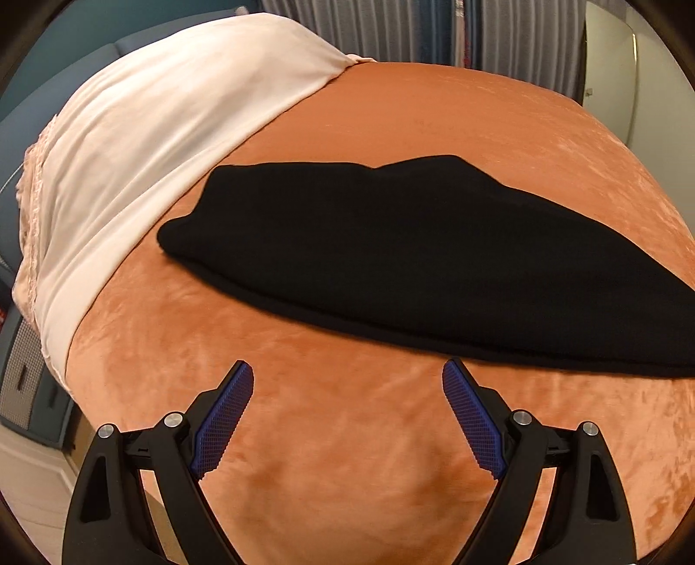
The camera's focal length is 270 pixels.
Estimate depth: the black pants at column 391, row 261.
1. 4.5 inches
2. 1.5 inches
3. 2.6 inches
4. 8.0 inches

4

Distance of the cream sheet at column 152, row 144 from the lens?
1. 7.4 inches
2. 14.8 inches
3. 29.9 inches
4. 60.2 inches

2

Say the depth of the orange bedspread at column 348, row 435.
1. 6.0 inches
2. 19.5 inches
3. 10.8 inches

1

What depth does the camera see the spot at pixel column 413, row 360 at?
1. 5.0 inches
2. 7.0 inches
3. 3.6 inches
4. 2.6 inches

2

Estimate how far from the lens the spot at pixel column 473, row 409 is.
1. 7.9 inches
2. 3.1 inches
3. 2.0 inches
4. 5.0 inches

2

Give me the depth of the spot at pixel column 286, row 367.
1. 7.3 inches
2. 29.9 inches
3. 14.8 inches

1

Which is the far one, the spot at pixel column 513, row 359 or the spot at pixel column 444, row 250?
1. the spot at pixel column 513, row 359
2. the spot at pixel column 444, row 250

2

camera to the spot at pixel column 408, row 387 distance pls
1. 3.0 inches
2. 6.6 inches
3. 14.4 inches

2

